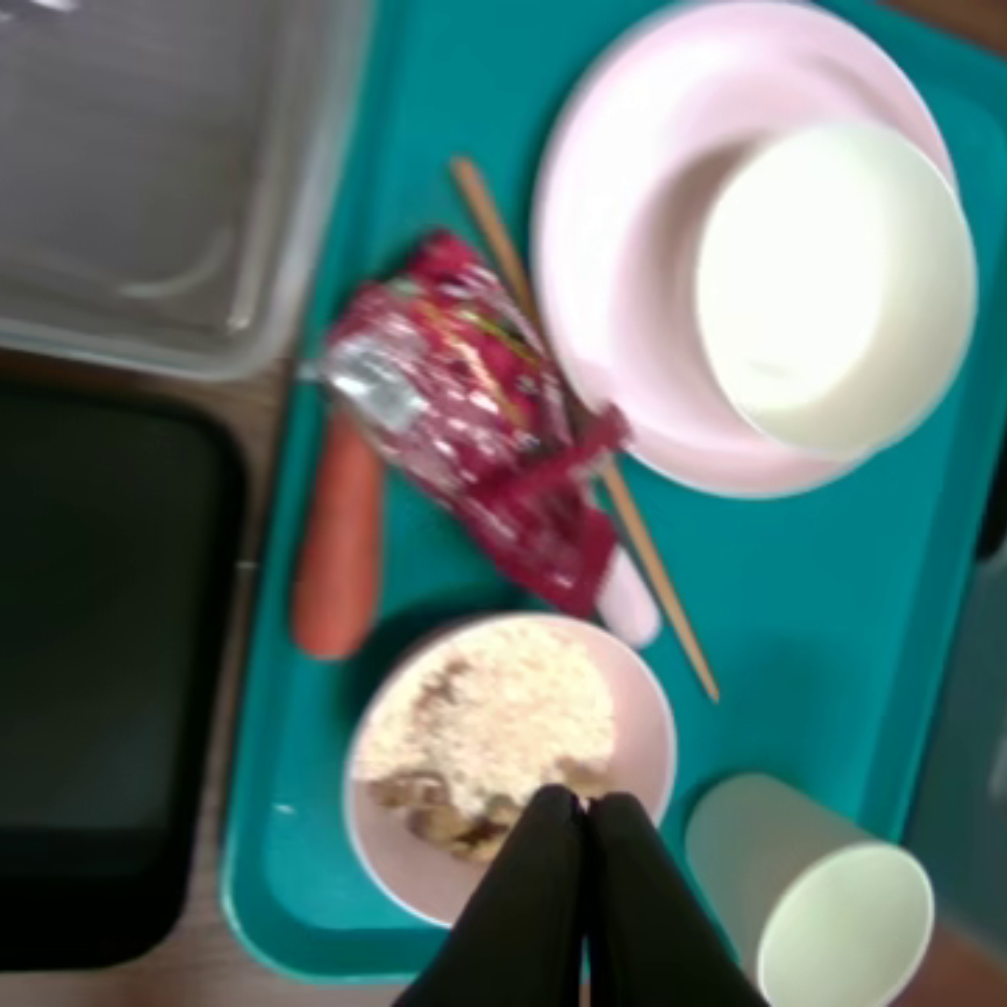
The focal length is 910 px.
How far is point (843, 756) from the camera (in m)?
0.430
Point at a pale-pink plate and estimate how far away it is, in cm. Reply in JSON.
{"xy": [731, 71], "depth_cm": 33.9}
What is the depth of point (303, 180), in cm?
30.4
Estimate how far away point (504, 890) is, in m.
0.069
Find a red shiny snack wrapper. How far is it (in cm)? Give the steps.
Location: (437, 365)
Opposite edges: (369, 287), (609, 560)
Span in pixels = √((609 − 369)² + (560 − 287)²) = 363 px
Physical span ≈ 12.5 cm
Depth = focal length × physical span / span in pixels = 910 × 12.5 / 363 = 31.3 cm
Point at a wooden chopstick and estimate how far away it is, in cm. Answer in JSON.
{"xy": [468, 180], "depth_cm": 32.1}
